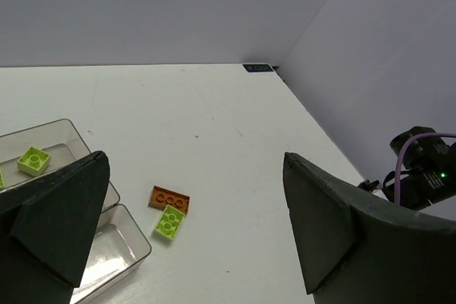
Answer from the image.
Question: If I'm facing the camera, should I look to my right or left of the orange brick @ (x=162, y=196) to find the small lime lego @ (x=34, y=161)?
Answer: right

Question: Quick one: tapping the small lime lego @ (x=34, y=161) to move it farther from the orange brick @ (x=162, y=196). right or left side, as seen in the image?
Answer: right

